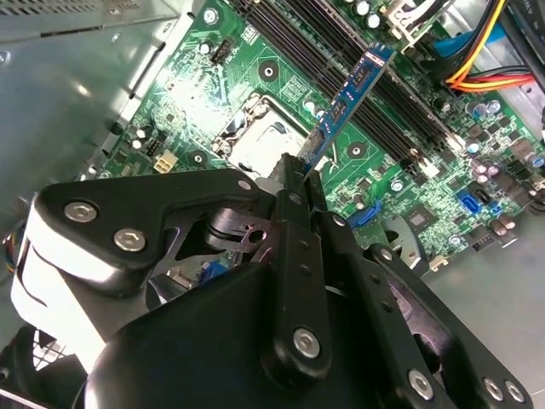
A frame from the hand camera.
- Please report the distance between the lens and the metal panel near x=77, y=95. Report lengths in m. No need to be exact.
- 0.14 metres
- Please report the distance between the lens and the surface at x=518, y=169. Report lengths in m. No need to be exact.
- 0.22 metres
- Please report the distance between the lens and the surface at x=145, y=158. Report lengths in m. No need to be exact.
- 0.24 metres
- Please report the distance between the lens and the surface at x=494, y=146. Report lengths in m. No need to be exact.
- 0.21 metres
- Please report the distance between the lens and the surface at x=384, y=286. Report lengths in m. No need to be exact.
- 0.09 metres
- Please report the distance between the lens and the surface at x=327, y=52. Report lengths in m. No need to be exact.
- 0.19 metres
